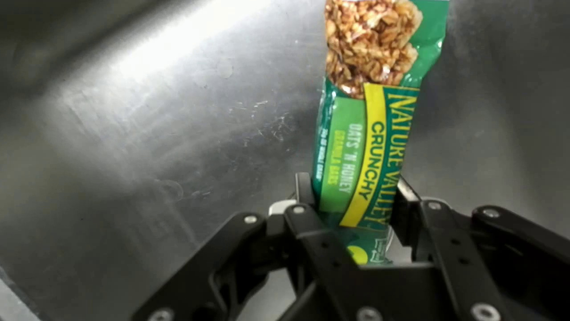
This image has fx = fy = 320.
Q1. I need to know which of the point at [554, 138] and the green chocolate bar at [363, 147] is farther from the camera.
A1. I'd go with the point at [554, 138].

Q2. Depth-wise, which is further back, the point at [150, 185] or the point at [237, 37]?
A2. That would be the point at [150, 185].

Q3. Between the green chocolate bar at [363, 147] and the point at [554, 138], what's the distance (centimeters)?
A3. They're about 24.8 cm apart.

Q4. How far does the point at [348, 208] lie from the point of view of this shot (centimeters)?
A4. About 14.5 cm from the camera.

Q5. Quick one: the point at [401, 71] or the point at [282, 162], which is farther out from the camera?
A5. Probably the point at [282, 162].

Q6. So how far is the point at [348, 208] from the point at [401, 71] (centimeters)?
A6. Just about 6.2 cm.

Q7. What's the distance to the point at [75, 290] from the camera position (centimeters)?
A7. About 24.0 cm from the camera.

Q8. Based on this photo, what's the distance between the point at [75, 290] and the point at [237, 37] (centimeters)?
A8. Somewhere around 23.1 cm.

